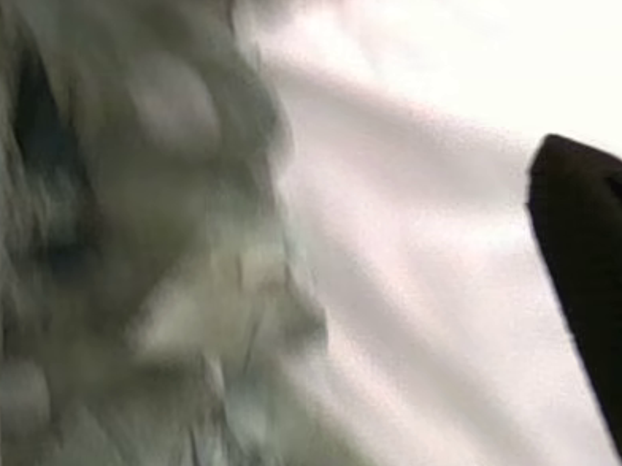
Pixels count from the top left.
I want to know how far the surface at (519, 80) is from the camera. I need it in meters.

~0.428 meters.

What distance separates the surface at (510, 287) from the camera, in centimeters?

~38.4 centimeters.

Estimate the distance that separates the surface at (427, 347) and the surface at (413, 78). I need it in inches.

~4.2 inches.

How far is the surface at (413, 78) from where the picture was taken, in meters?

~0.415 meters.

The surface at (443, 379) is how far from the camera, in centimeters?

~37.2 centimeters.

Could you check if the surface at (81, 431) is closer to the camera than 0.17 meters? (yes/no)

No.

